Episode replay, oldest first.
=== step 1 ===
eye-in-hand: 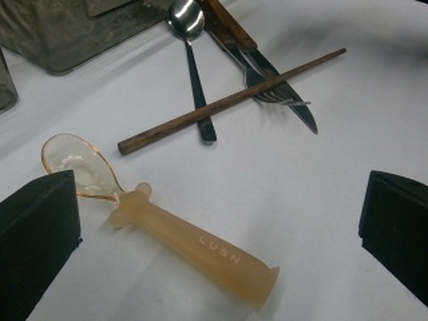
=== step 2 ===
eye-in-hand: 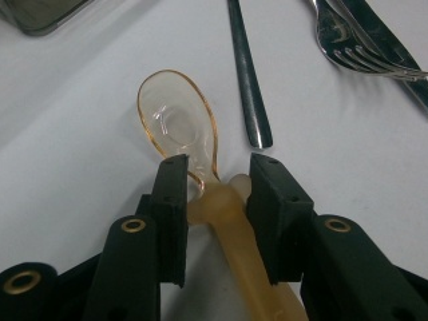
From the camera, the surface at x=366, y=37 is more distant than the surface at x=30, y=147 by 4 centimeters.
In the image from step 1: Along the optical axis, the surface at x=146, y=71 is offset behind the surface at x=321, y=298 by 9 centimeters.
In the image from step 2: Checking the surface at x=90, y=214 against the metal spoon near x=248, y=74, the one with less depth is the surface at x=90, y=214.
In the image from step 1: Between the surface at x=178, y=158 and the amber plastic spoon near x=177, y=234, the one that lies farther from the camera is the surface at x=178, y=158.
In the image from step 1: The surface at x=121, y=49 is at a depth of 24 centimeters.
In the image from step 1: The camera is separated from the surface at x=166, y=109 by 20 centimeters.
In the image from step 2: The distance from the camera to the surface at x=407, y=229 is 12 centimeters.
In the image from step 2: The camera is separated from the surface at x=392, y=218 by 12 centimeters.
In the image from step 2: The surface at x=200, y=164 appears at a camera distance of 10 centimeters.
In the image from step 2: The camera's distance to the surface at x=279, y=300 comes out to 8 centimeters.
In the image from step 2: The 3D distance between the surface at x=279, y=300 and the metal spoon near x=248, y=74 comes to 10 centimeters.
